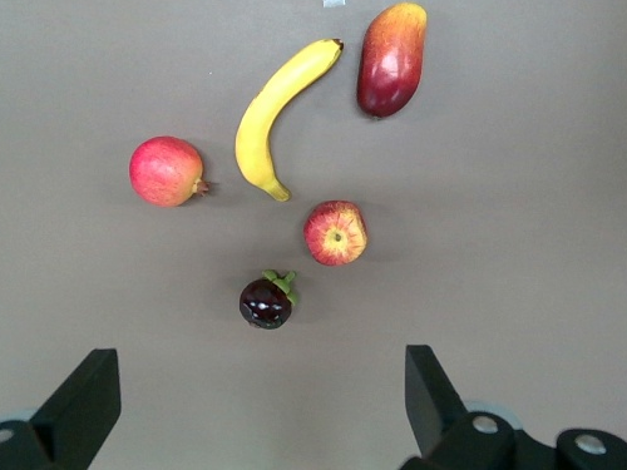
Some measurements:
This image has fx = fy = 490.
the banana ahead of fingertips along the gripper's axis (mm) = 361
measured fingertip distance to the apple at <335, 232> (mm) = 359
horizontal and vertical end effector correction for the banana (mm; count left and up as positive) = -34, +155
